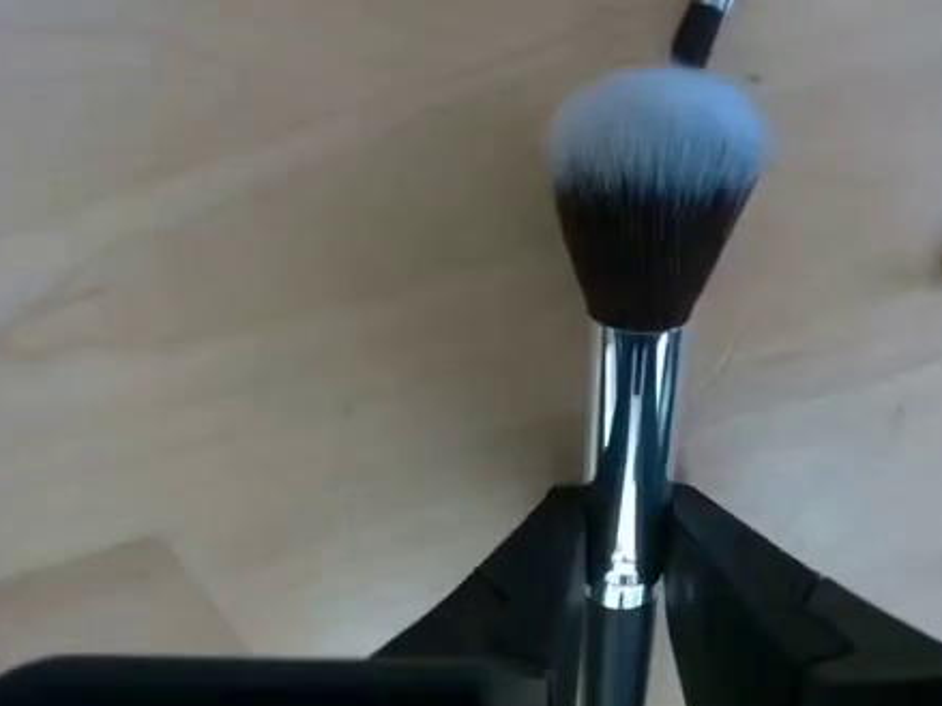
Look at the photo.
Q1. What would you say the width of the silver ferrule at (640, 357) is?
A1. around 1.1 centimetres

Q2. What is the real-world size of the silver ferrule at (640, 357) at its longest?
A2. around 3.7 centimetres

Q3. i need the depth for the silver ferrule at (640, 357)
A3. around 8.5 centimetres

